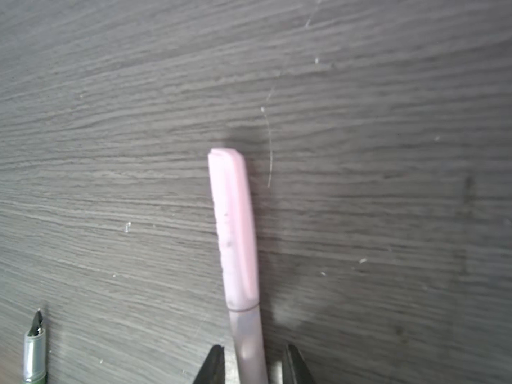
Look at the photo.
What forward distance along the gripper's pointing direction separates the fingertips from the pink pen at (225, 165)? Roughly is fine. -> ~2 centimeters
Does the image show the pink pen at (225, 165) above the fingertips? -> Yes
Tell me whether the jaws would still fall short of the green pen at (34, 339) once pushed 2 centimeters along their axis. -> Yes
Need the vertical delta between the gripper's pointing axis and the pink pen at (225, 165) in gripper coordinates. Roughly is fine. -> Up by 7 centimeters
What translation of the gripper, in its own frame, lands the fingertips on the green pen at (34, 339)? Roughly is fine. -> Left by 15 centimeters, down by 5 centimeters and forward by 4 centimeters
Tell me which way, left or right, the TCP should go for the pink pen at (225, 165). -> Left
